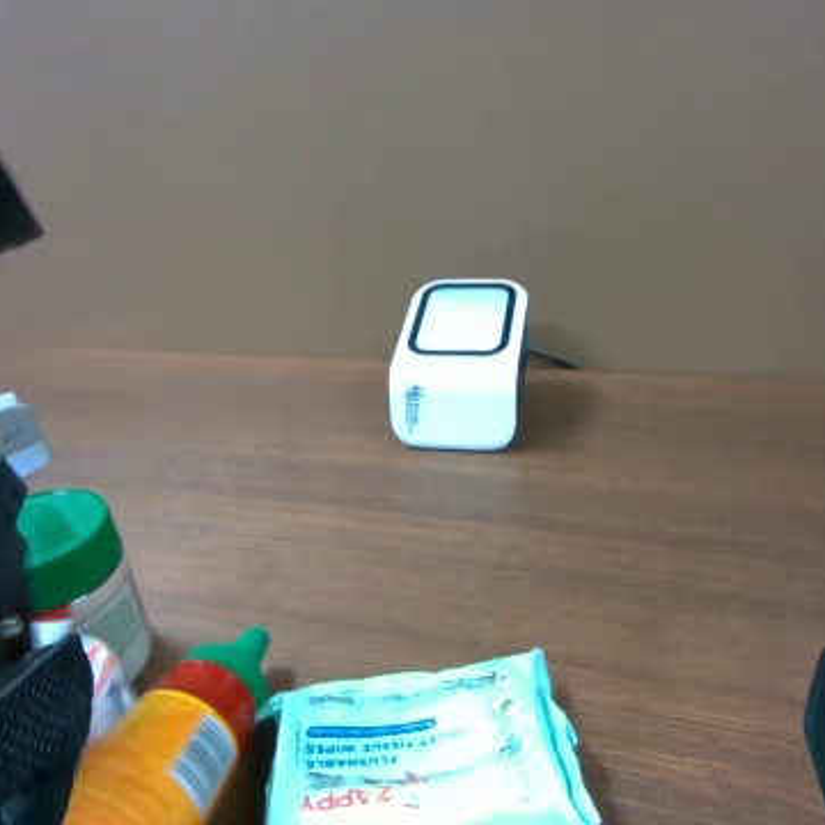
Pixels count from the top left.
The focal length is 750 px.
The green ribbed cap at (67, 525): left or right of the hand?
Left.
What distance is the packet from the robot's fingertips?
About 201 mm.
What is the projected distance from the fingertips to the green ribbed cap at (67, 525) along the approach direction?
About 197 mm.
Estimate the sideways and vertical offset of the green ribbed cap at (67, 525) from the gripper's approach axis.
166 mm left, 107 mm down.
